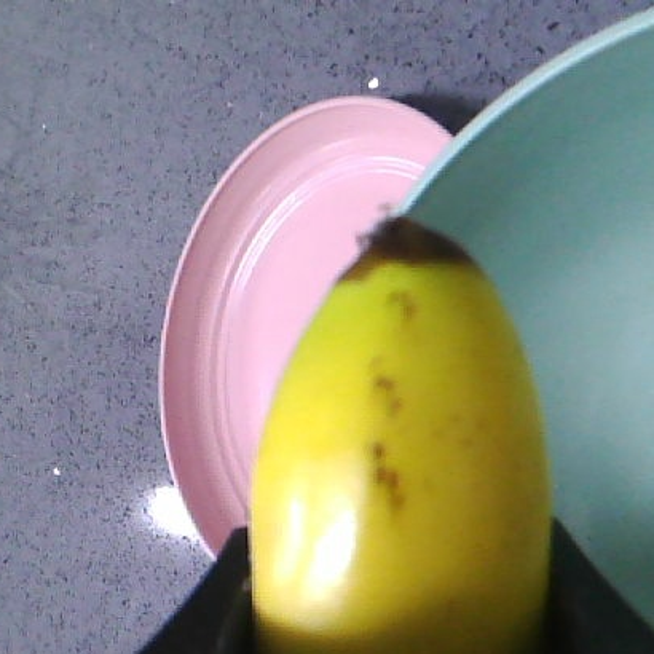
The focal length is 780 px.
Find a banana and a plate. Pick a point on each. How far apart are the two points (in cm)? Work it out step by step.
Banana: pixel (401, 517), depth: about 7.8 cm
Plate: pixel (276, 230), depth: about 35.5 cm
Gap in the image plane: about 8.9 cm
Depth gap = 35.5 - 7.8 = 27.7 cm
Total distance = sqrt(gap in the image plane^2 + depth gap^2) = sqrt(8.9^2 + 27.7^2) = 29.1 cm
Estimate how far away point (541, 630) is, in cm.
8.8
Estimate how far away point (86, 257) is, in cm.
49.8
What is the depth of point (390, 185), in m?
0.308
